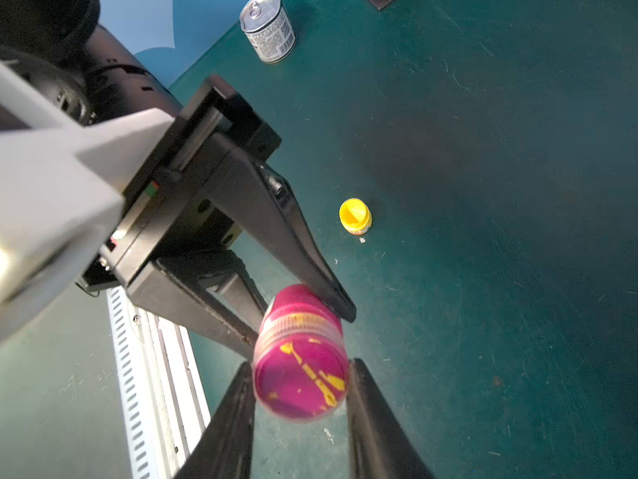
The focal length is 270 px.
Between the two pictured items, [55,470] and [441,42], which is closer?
[441,42]

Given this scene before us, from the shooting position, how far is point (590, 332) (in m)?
0.253

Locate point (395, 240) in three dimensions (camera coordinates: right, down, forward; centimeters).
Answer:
(8.5, 0.0, 32.0)

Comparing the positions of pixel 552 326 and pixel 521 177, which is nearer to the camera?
pixel 552 326

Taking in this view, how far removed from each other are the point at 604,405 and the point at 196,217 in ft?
1.075

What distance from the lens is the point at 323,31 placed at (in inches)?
17.17

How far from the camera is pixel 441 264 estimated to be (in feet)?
0.984

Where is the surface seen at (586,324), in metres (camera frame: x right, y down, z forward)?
(0.223, 0.066, 0.256)

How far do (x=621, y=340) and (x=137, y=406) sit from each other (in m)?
0.528

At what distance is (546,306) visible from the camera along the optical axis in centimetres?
26.6

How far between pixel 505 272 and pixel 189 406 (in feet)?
1.275

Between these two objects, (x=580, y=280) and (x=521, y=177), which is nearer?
(x=580, y=280)

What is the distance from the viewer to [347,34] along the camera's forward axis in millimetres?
417

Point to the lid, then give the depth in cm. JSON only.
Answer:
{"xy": [300, 379], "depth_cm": 9.0}

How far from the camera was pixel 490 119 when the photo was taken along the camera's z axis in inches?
12.60

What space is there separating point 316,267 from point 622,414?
0.926 ft

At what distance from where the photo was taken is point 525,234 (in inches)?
11.16

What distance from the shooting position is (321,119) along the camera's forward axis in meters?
0.394
